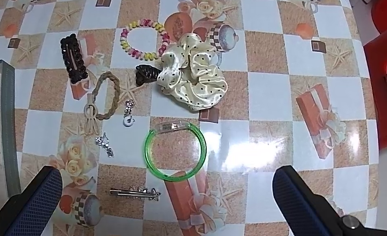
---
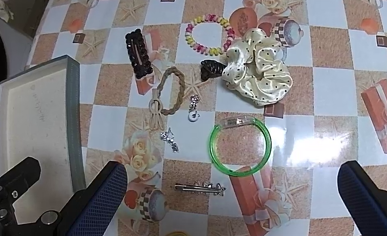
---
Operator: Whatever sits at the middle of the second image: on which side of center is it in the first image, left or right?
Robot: left
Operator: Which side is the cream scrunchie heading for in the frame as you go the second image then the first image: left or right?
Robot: left
